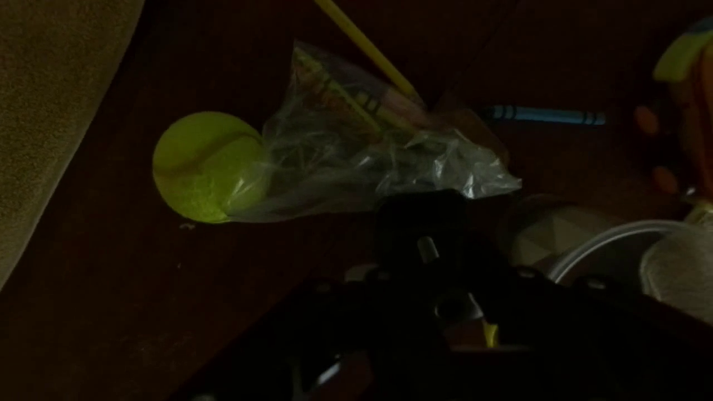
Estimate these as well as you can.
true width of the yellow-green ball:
2.4 inches
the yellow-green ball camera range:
8.4 inches
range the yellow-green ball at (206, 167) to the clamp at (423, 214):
4.5 inches
